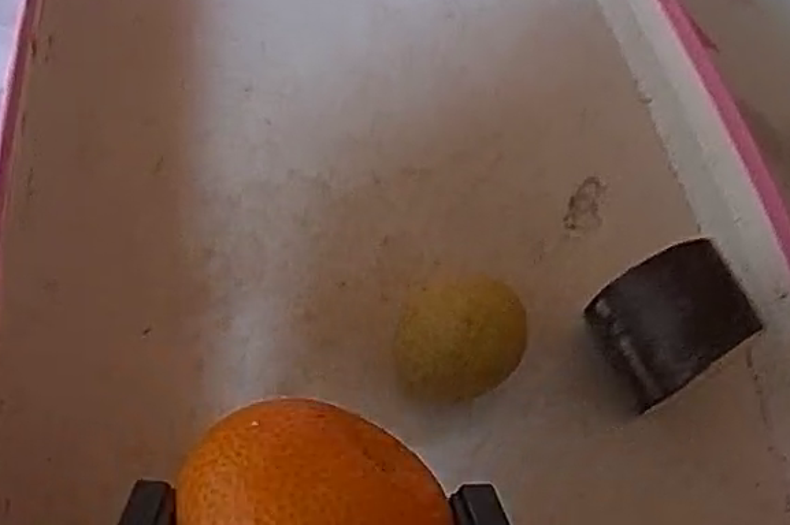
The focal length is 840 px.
### Ignoring the half of the frame that the part of the pink box at (756, 186) is missing from, which half remains to look at, left or right?
right

### If the photo were rotated a quarter turn counterclockwise, would the pink box at (756, 186) end up nearer the bottom or top?
top

